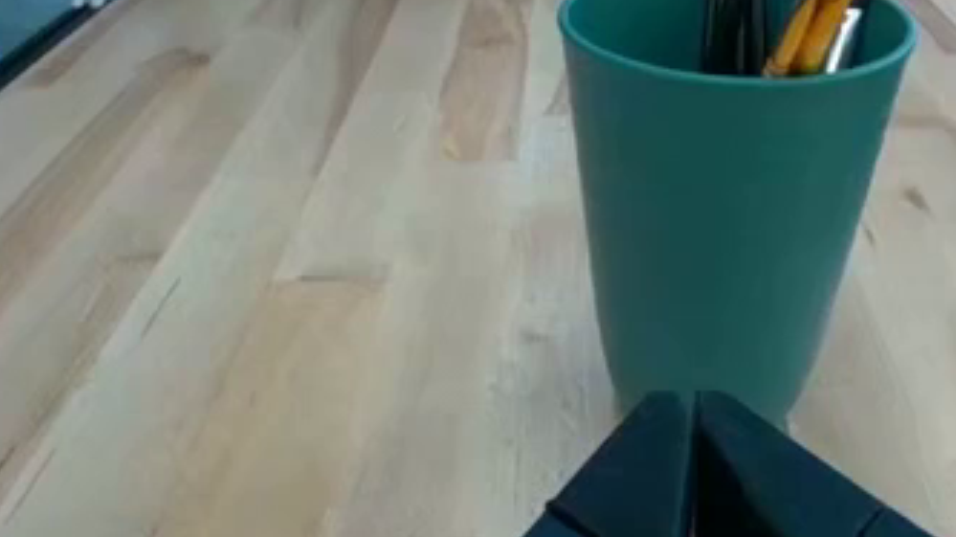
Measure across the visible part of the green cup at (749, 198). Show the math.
True size ≈ 6.9 cm
Edges: (581, 171), (858, 217)
Size in pixels = sqrt((858 - 581)^2 + (217 - 171)^2) = 281 px
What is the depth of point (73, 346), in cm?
31.1
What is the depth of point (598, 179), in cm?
22.9
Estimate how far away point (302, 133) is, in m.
0.45
